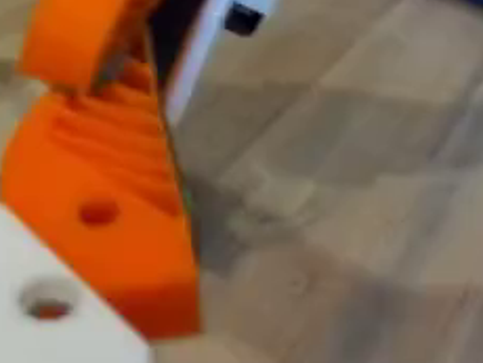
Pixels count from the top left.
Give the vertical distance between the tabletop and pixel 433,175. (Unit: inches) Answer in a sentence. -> Its height is 0 inches.
